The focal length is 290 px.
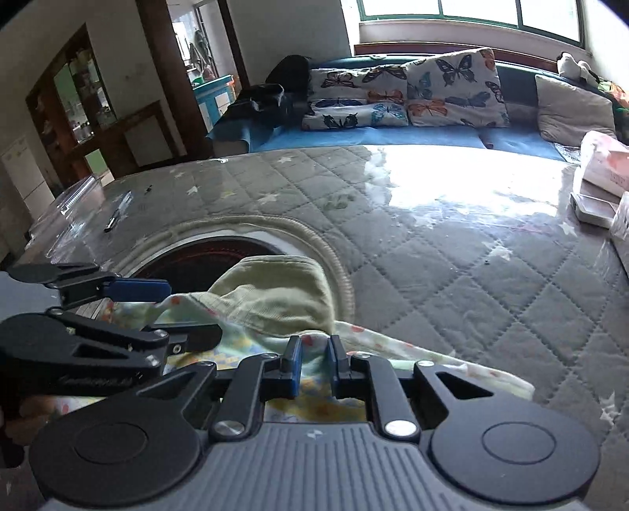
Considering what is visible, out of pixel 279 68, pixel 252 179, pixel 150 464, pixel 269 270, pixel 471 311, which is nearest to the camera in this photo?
pixel 150 464

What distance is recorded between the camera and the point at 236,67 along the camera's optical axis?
5.672 ft

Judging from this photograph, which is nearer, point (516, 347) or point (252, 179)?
point (516, 347)

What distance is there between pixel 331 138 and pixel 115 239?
46.67 inches

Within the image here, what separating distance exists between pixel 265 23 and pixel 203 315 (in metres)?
2.13

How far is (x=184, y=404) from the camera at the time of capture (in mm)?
62

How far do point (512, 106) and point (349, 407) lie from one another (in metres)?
1.88

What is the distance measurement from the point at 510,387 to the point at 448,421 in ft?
0.28

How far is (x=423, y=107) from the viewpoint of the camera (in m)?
1.33

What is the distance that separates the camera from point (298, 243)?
0.27m

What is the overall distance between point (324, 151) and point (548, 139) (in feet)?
4.96

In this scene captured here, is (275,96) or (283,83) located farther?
(283,83)

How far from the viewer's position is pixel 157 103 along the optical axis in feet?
6.74

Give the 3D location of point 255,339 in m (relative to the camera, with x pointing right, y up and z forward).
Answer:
(-0.034, -0.039, 0.165)

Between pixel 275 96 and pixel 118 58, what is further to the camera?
pixel 118 58

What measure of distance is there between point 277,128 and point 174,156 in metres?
1.51

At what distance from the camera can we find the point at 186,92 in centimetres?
211.4

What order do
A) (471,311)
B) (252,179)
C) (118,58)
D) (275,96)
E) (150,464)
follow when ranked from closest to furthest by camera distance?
(150,464)
(471,311)
(252,179)
(275,96)
(118,58)

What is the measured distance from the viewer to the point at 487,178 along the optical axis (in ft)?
0.95

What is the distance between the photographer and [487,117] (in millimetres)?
1220

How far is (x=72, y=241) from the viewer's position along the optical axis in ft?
1.37

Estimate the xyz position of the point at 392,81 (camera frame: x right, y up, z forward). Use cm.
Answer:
(44.1, 106.7, 134.2)

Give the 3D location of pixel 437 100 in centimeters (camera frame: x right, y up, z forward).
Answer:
(67.9, 94.8, 130.4)
